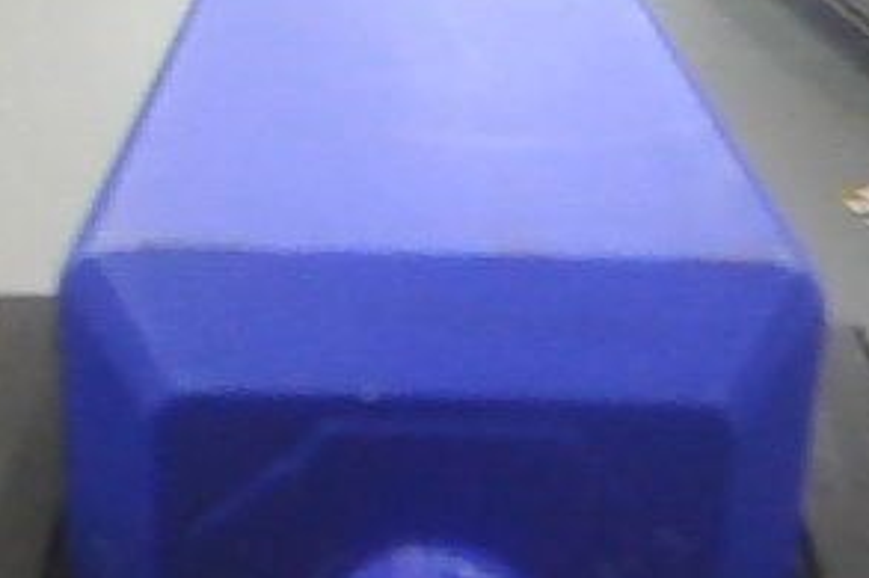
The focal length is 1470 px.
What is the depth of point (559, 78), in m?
0.107
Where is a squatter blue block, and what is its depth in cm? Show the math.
Pixel: (446, 315)
Edges: (67, 403), (808, 420)
Size in pixels = √((808 - 67)² + (420 - 403)²) = 741 px
True size ≈ 4.2 cm
Distance from the camera = focal length × true size / size in pixels = 1470 × 4.2 / 741 = 8.3 cm
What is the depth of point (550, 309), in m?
0.082
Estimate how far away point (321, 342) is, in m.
0.079
